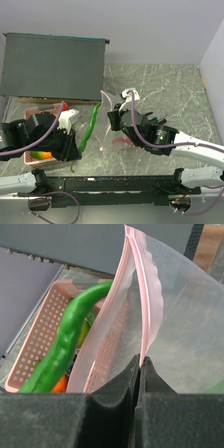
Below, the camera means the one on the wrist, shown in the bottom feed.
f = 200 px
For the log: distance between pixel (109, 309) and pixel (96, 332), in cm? It's about 2.5 centimeters.
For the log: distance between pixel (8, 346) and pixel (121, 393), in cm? It's about 71.8 centimeters.
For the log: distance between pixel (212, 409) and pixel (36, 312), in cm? It's about 74.5 centimeters.
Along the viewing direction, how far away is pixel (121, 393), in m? 0.080 meters.
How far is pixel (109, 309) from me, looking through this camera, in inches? It's roughly 6.4 inches from the lens.
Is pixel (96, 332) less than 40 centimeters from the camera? yes
